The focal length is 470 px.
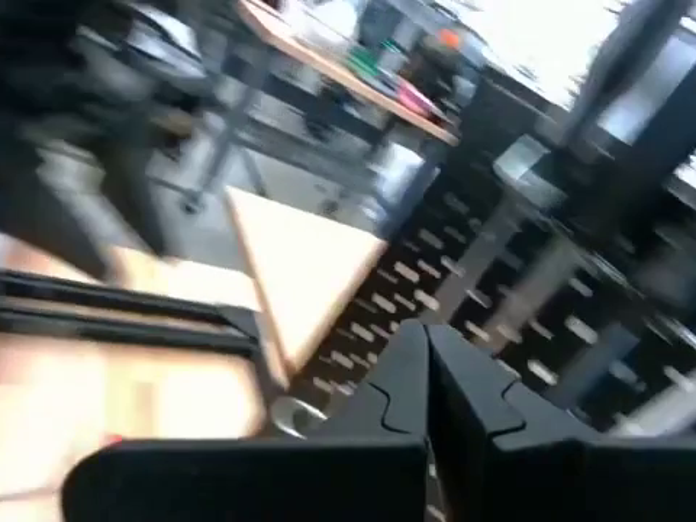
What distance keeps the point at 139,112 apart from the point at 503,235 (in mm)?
188

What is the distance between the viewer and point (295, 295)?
82.6 centimetres

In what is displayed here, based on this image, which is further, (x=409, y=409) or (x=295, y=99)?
(x=295, y=99)

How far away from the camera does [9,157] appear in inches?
7.63

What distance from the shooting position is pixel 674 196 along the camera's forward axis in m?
0.15

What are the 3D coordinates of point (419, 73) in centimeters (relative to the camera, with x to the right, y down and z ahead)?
(45.0, -116.7, 289.0)

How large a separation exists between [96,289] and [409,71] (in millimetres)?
2672

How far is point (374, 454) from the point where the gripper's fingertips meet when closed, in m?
0.07

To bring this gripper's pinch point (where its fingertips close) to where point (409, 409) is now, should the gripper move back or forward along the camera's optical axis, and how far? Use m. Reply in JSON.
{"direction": "back", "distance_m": 0.043}

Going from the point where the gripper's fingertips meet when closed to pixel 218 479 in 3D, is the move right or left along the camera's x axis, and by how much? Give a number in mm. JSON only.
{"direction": "left", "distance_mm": 28}

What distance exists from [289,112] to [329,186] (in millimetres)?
533

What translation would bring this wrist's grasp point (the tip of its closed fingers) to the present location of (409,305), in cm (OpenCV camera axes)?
(1.7, 0.7, 16.2)

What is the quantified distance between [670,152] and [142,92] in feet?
0.77

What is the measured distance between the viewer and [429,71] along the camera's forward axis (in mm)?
2952

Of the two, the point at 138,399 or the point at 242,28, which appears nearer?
the point at 138,399

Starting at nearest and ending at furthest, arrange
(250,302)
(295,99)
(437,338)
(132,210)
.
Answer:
1. (437,338)
2. (132,210)
3. (250,302)
4. (295,99)

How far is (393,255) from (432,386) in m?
0.20

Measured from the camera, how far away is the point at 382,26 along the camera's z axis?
280.8cm

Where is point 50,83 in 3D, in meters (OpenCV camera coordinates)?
(-0.127, -0.076, 0.210)

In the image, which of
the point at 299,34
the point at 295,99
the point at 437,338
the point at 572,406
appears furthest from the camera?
the point at 295,99

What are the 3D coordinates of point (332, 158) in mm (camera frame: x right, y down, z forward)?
(-93, -668, 3090)

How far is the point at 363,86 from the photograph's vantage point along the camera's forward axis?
2330mm

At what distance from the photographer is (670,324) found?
0.16 m

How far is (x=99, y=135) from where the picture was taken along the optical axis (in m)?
0.23

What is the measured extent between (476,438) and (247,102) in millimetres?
2454

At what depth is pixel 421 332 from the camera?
0.314 feet

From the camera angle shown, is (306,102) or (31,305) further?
(306,102)
